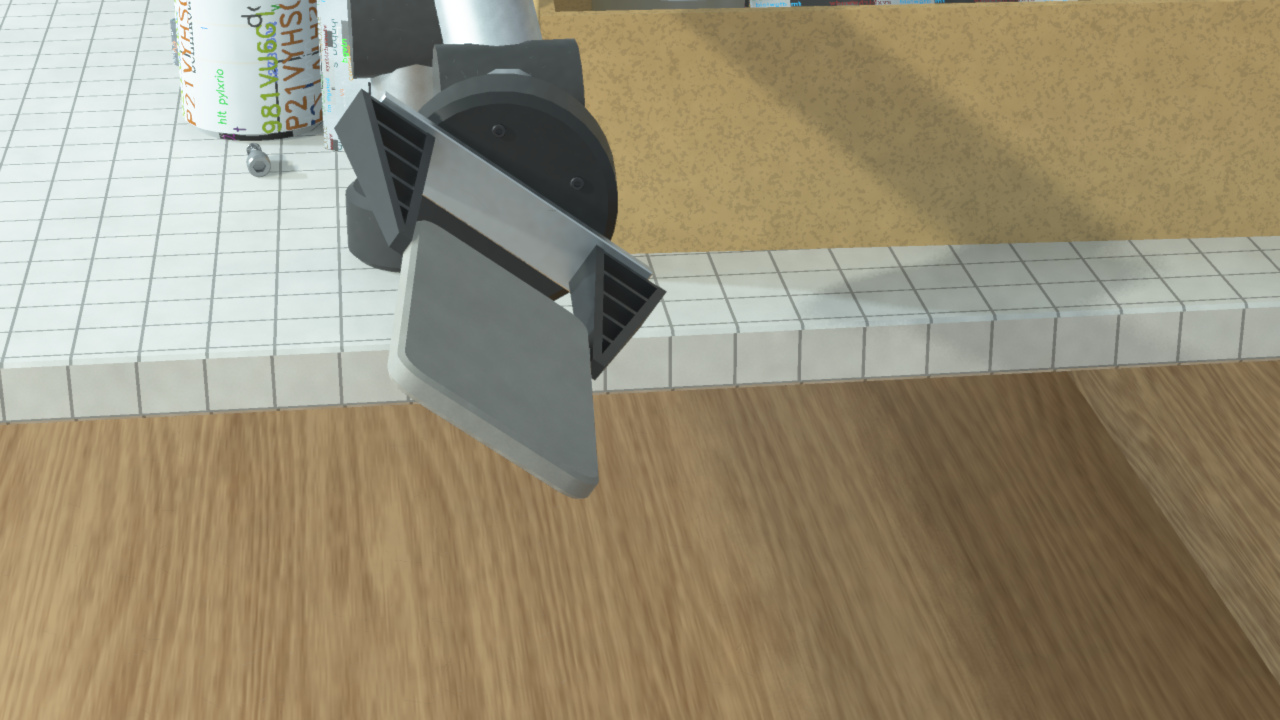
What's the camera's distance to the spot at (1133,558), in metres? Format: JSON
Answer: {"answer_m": 2.32}
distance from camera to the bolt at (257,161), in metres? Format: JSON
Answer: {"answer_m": 1.36}
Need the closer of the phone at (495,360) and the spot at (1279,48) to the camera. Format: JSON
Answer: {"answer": "phone at (495,360)"}
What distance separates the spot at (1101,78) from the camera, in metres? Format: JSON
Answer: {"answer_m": 1.23}
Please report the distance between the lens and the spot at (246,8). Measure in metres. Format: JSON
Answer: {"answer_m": 1.38}
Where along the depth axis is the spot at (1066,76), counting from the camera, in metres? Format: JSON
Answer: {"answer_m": 1.23}
